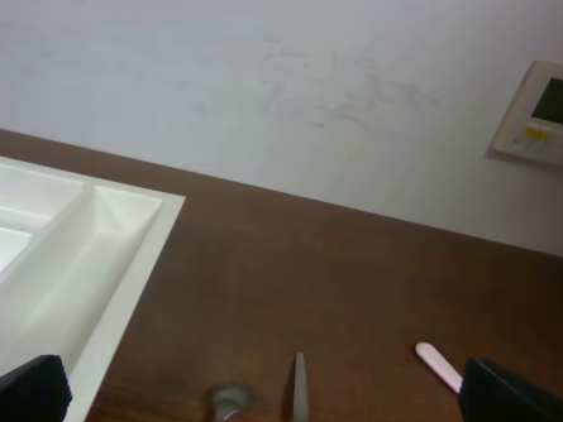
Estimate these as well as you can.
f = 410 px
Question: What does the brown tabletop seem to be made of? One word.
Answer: Wood

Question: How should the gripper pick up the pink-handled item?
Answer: Grip it gently across the handle.

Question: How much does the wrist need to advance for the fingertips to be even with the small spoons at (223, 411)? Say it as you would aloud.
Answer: Thirteen centimetres.

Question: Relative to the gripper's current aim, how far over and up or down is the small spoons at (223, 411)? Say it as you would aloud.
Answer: Left by three centimetres / down by sixteen centimetres.

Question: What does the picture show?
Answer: A dark brown table against a pale wall holds a white compartmented tray and a few utensil-like items, with dark gripper tips at the bottom corners and a pale device with a dark screen at the upper right.

